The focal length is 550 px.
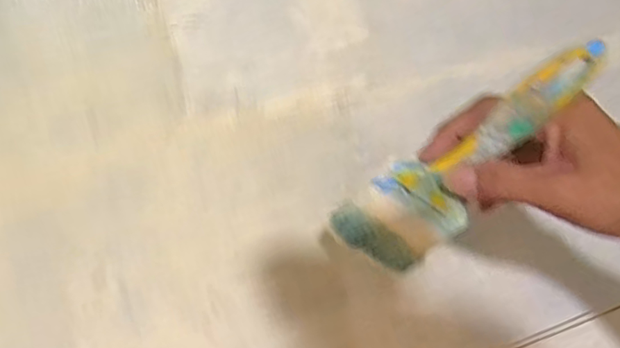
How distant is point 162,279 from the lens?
49.1 cm

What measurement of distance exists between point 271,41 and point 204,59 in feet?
0.198

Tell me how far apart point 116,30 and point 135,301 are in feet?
0.774

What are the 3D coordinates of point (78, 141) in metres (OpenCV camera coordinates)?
(-0.193, -0.027, 0.460)

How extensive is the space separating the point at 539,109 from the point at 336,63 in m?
0.238

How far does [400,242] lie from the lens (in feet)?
1.198

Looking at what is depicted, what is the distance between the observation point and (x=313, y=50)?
0.490m

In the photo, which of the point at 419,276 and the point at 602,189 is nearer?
the point at 602,189

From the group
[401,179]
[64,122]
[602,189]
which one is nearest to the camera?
[602,189]

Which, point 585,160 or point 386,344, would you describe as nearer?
point 585,160

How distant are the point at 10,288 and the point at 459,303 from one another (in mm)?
416

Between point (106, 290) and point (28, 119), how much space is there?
0.162 metres

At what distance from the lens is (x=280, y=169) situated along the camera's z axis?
495 millimetres

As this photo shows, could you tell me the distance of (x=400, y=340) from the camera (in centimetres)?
54.9

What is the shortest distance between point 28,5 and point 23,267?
0.220m

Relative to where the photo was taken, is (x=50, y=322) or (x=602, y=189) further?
(x=50, y=322)

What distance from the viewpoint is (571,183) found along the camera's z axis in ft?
0.948

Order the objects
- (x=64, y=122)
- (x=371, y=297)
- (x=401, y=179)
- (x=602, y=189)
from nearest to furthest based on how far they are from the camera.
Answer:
1. (x=602, y=189)
2. (x=401, y=179)
3. (x=64, y=122)
4. (x=371, y=297)

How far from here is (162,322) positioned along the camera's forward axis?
0.497 metres

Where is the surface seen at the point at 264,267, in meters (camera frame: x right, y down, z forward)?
(-0.042, 0.086, 0.512)

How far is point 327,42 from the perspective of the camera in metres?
0.493

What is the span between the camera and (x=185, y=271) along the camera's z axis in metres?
0.493

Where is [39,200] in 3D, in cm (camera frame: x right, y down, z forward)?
(-22.9, 2.3, 46.5)
